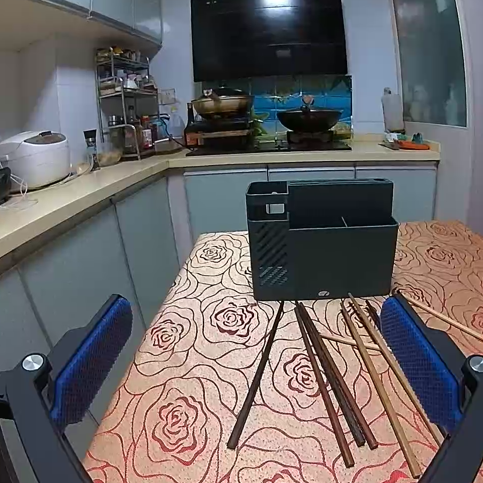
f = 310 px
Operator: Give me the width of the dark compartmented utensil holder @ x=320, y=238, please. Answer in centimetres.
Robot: 20.6 centimetres
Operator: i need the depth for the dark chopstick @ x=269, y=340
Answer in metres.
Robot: 0.360 metres
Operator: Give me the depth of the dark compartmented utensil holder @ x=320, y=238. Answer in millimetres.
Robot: 409 millimetres
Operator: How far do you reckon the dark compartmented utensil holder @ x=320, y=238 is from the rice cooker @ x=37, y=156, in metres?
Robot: 0.996 metres
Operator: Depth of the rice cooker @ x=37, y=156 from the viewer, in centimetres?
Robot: 88.4 centimetres
